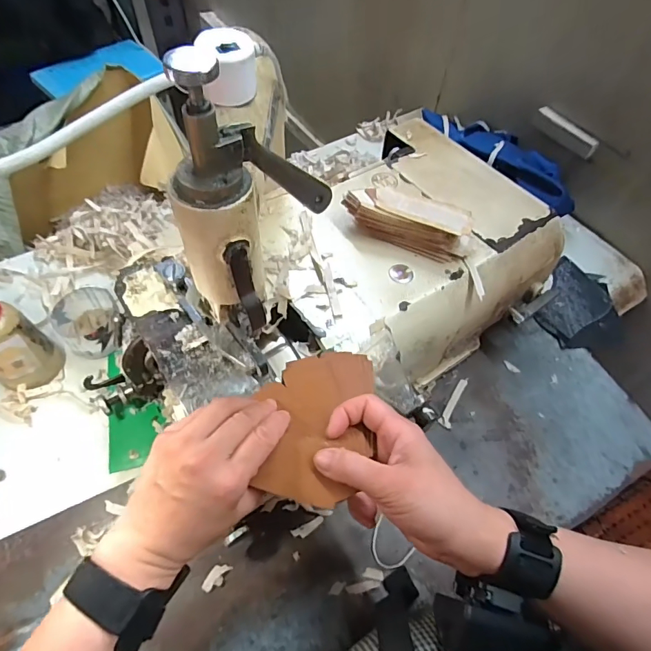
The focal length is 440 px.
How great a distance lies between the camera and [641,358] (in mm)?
669

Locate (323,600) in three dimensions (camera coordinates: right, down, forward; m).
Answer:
(-0.002, 0.252, 0.401)

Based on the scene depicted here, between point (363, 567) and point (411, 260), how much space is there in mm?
304

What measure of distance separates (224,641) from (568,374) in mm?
468

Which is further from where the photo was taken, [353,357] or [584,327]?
[584,327]

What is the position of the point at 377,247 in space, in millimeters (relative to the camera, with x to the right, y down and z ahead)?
(55, -81, 458)

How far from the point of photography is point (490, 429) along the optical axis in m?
0.50

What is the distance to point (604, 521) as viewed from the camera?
61.2cm

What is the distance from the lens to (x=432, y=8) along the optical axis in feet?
2.36

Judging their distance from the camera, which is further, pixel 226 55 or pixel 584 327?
pixel 584 327

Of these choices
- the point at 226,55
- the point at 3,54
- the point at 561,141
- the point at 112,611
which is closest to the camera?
the point at 112,611

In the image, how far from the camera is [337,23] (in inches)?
35.20

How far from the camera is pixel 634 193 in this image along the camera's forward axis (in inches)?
22.95

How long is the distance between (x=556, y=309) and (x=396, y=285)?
11.17 inches

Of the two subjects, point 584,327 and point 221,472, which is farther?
point 584,327

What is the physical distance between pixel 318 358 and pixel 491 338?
282 mm

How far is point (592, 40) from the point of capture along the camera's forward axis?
1.770ft

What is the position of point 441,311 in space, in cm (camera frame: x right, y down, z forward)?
(11.5, -1.4, 43.4)

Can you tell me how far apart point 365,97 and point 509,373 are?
688 mm

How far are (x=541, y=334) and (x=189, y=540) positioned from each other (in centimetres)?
48.5

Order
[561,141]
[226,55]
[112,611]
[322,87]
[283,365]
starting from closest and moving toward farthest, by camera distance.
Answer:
[112,611] → [226,55] → [283,365] → [561,141] → [322,87]

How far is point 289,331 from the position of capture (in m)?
0.41

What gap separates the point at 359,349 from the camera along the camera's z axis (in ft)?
1.29
